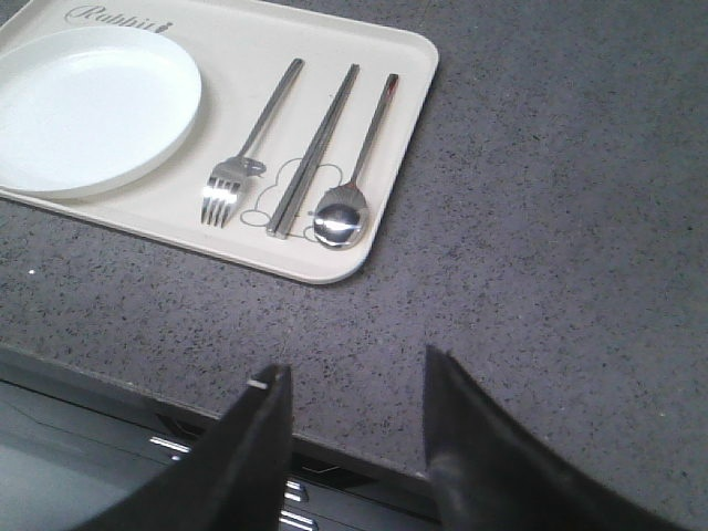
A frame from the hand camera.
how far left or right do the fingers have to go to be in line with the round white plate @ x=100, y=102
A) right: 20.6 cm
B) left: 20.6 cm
B) left: 20.6 cm
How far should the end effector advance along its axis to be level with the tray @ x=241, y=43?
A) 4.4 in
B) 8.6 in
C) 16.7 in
C) 16.7 in
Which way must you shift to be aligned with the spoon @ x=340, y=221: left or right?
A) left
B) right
A) left
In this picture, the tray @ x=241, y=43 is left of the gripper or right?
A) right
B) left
B) left
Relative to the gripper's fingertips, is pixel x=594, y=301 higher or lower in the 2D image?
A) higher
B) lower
A) higher
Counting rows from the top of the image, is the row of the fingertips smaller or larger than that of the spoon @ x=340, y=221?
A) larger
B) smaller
A) larger
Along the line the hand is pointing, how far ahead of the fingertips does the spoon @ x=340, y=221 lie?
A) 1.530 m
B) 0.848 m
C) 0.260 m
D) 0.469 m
C) 0.260 m
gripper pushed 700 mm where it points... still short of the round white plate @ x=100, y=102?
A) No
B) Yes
A) No
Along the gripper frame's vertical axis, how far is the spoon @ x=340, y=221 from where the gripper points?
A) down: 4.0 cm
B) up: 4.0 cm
A) down: 4.0 cm
